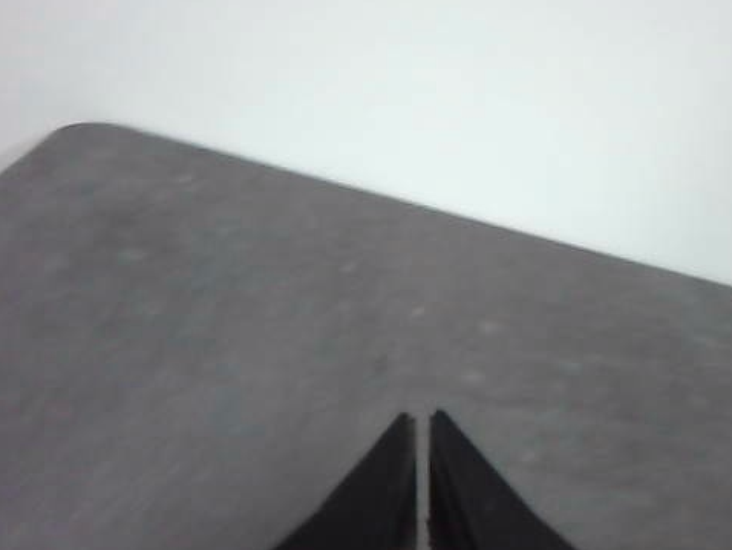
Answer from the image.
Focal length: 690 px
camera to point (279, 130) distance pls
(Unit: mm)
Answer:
729 mm
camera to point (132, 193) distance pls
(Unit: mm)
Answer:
650 mm
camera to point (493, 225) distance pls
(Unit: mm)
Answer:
776 mm
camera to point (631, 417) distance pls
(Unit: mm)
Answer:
558 mm
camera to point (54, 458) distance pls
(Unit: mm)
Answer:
408 mm
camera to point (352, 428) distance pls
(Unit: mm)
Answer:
477 mm
